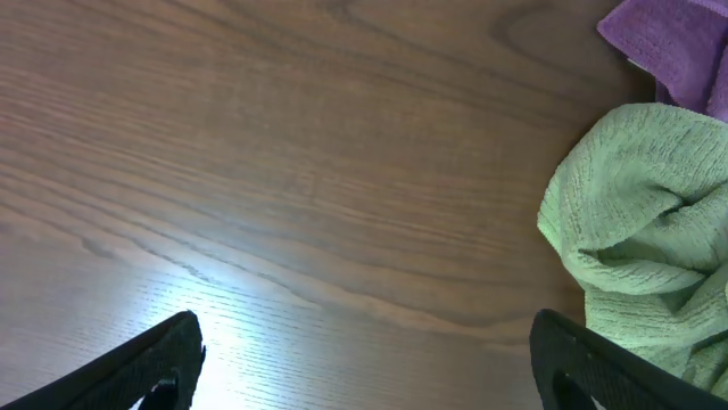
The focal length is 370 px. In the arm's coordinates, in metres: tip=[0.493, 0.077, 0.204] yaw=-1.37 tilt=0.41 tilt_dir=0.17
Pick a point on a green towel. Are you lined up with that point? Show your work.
Green towel: at (637, 216)
Going straight down, the gripper lands at: (358, 239)
Error right in the picture ≈ 0.207 m
Error up in the picture ≈ 0.022 m
Picture right, in the arm's axes = (cos(yaw), sin(yaw)) = (cos(-1.37), sin(-1.37)) = (0.199, -0.980)
Picture up, in the arm's axes = (-sin(yaw), cos(yaw)) = (0.980, 0.199)
Move = error right × picture right + error up × picture up = 0.207 × (0.199, -0.980) + 0.022 × (0.980, 0.199) = (0.063, -0.198) m
New position = tip + move = (0.493, 0.077) + (0.063, -0.198) = (0.556, -0.121) m
Length of the move = √(0.063² + (-0.198)²) = 0.208 m
Lined up (within 0.02 m)? 0.208 ≥ 0.02, so no
